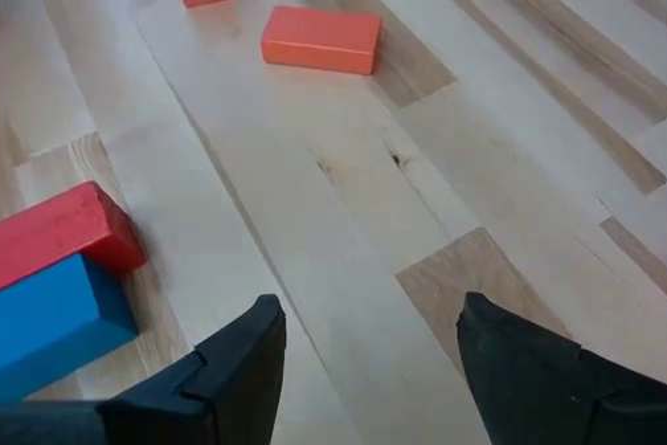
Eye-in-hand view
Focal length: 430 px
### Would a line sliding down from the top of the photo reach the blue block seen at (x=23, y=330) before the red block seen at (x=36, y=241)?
no

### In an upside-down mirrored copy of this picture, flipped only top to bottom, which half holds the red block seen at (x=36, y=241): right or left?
left

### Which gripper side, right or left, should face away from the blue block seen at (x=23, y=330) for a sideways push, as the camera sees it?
right

